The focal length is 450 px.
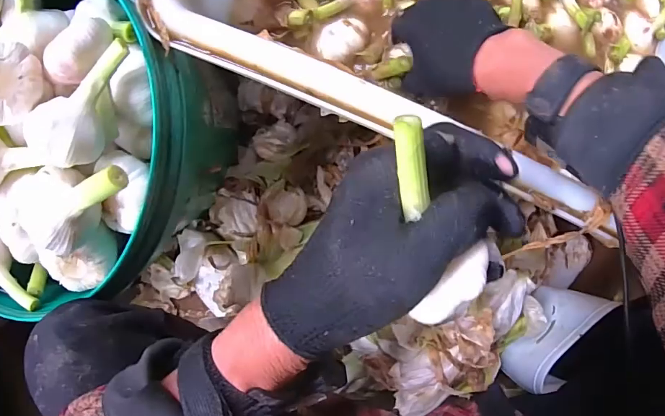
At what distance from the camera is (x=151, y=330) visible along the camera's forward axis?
0.927 feet

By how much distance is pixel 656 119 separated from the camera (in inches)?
7.50

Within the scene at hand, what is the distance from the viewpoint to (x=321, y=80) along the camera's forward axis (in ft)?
0.902

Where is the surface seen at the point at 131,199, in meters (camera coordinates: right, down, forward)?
(-0.141, -0.005, 0.290)

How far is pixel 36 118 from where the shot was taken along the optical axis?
9.36 inches

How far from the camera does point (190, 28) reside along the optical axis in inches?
10.75

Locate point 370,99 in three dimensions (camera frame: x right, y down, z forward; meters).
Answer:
(0.024, -0.068, 0.275)

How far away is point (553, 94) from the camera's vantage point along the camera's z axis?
0.241 meters

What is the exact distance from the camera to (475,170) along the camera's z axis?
0.208 m

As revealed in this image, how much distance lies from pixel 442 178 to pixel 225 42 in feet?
0.563

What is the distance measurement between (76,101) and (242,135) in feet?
1.100

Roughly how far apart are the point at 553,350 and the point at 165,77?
17.54 inches

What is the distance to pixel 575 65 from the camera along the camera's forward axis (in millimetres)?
243

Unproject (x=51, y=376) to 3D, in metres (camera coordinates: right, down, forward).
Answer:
(-0.176, 0.108, 0.223)

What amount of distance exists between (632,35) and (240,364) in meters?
0.502

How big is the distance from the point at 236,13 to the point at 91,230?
0.243m

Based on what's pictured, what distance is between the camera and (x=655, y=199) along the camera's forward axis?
0.613 feet
